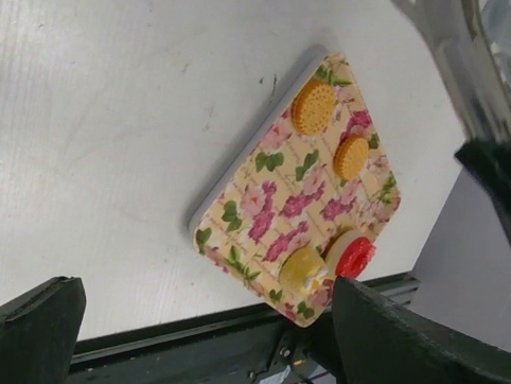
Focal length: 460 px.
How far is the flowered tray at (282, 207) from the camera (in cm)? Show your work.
True size ≈ 21.4 cm
Opposite edges: (244, 283), (369, 117)
Size in pixels = sqrt((369 - 244)^2 + (283 - 117)^2) = 208 px
Distance from the camera = focal length * true size / size in pixels = 460 * 21.4 / 208 = 47.3 cm
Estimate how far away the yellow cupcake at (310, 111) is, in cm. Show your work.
True size ≈ 4.7 cm
Opposite edges: (302, 132), (323, 81)
Size in pixels = sqrt((323 - 302)^2 + (132 - 81)^2) = 55 px
Distance from the camera = focal length * true size / size in pixels = 460 * 4.7 / 55 = 39.3 cm
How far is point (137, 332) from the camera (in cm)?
43.4
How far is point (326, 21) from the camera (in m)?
0.389
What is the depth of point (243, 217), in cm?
43.2
